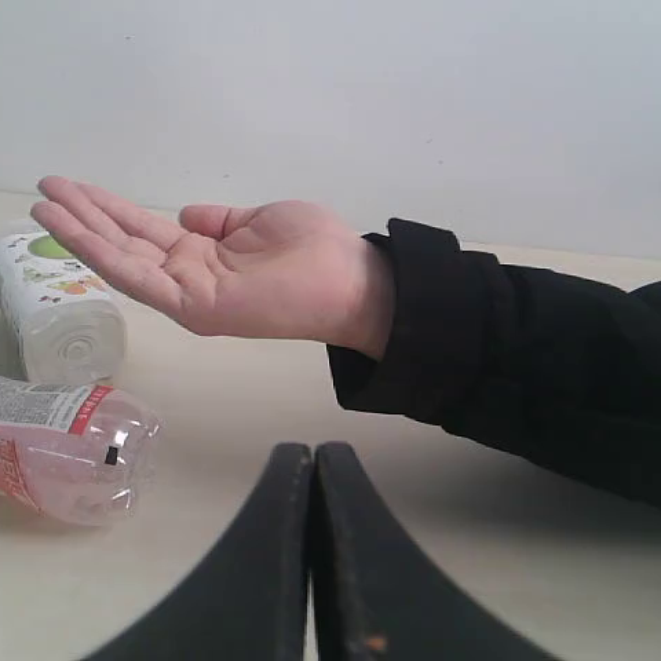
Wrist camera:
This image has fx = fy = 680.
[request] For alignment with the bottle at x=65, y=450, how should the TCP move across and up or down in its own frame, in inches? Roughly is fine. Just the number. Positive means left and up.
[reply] [4, -3]
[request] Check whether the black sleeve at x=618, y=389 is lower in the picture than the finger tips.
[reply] no
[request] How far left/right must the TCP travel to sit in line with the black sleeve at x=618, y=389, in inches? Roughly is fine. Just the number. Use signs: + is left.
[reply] -5
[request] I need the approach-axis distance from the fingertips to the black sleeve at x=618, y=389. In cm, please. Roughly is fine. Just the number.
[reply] 15
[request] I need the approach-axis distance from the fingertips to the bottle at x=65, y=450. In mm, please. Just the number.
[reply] 148
